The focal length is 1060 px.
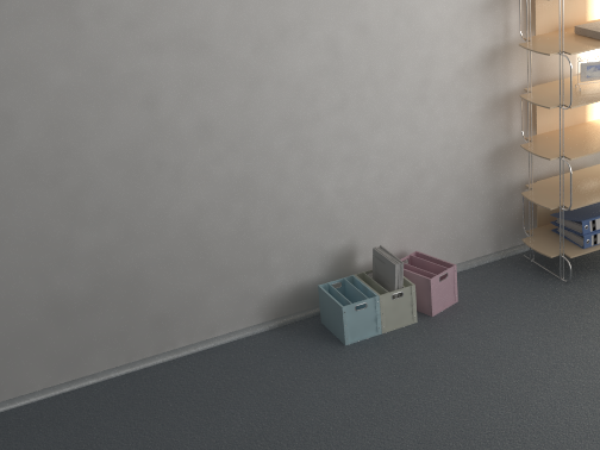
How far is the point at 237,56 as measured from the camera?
4.41 metres

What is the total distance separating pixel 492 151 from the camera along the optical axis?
515cm

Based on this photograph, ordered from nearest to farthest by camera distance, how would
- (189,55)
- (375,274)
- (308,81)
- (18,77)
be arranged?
(18,77)
(189,55)
(308,81)
(375,274)

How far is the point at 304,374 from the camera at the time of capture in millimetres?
4558

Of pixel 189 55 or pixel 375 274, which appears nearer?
pixel 189 55

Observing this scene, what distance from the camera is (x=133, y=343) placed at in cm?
468

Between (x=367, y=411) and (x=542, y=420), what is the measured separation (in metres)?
0.68

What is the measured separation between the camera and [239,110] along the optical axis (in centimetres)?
450

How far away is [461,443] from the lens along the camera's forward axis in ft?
13.3

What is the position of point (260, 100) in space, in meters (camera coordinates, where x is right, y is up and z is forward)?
(-0.17, 0.54, 4.53)

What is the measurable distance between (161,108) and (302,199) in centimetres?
82

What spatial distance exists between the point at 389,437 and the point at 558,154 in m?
1.63

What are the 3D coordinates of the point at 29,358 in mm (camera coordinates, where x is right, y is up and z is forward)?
(-1147, -565, 4494)

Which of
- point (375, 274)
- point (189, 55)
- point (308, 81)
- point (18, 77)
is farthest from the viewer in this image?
point (375, 274)

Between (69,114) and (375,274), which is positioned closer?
(69,114)

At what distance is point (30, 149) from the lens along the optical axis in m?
4.17

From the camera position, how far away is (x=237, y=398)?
14.6 ft

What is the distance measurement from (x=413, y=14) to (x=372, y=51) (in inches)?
10.1

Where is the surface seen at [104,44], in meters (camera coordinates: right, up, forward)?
(-0.78, 0.72, 4.15)

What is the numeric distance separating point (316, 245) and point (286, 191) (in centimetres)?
33

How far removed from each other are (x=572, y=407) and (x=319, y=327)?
1.23 meters

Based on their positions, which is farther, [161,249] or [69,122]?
[161,249]

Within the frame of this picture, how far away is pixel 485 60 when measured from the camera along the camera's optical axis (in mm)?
4950
